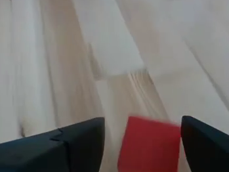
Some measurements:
The gripper's vertical error to the small red cube near (150, 153), expressed in its own frame, is 15 mm down.
The left/right displacement of the small red cube near (150, 153) relative to the tool tip is 4 mm to the right.
